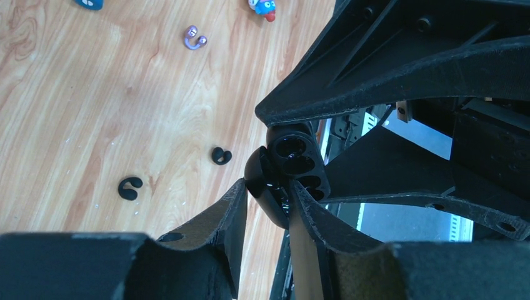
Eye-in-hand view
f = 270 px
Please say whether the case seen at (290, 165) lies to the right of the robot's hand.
Yes

